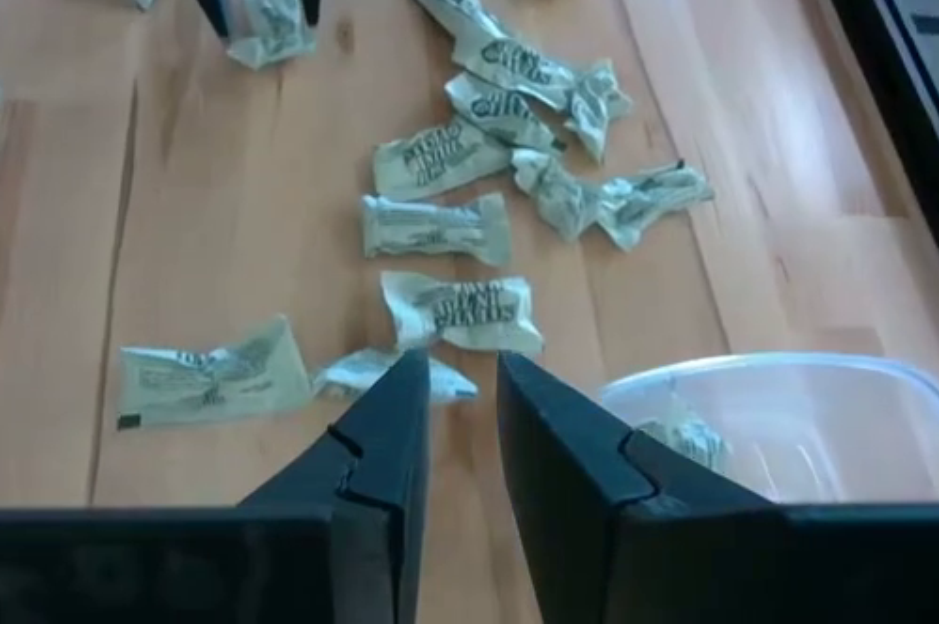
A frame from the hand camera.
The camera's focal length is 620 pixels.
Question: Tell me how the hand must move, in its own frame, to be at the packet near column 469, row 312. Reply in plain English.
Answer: In the gripper's frame, the offset from the fingertips to the packet near column 469, row 312 is 0.008 m to the right, 0.031 m down and 0.105 m forward.

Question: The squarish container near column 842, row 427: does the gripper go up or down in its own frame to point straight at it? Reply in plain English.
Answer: For pointing at the squarish container near column 842, row 427, the required vertical shift in the tool frame is down.

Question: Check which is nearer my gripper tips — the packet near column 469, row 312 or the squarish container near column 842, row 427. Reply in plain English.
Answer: For the packet near column 469, row 312 versus the squarish container near column 842, row 427, the item nearer the tool tip is the packet.

